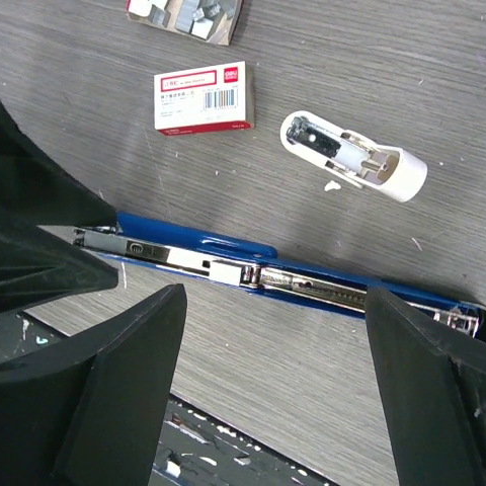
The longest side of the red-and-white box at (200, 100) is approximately 3 inches.
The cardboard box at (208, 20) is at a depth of 11 inches.
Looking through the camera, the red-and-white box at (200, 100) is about 10 inches away.
